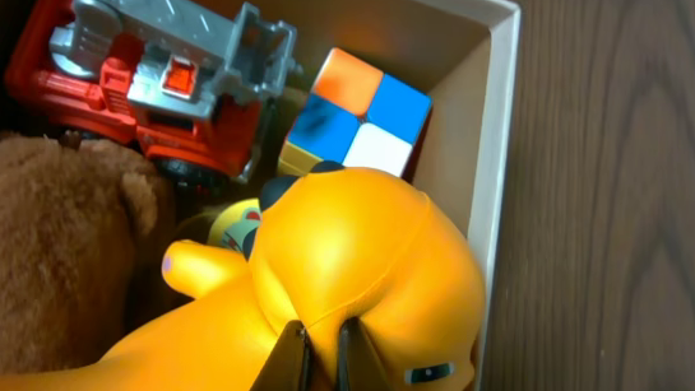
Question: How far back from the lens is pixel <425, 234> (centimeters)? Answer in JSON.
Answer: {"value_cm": 9.6}

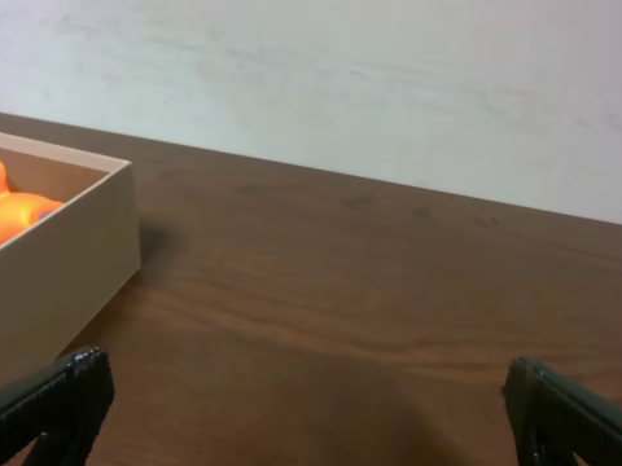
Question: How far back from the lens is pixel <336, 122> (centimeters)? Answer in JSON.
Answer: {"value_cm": 58.5}

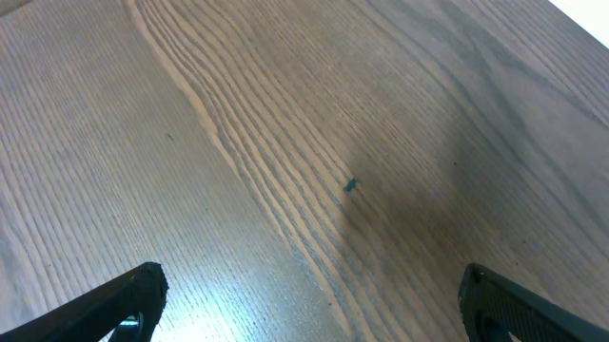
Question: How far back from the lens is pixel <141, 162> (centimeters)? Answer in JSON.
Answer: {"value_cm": 27.8}

